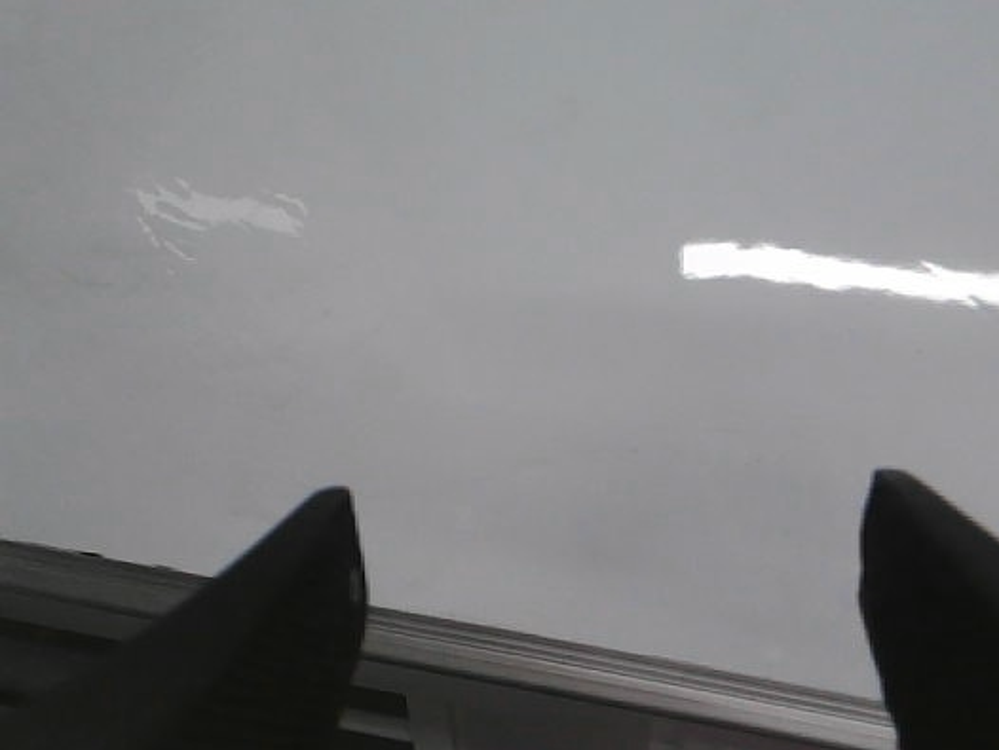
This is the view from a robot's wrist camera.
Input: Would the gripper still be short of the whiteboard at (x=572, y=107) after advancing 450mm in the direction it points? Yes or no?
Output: no
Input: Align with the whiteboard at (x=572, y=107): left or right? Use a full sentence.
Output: From the hand's current position, the whiteboard at (x=572, y=107) is to the left.
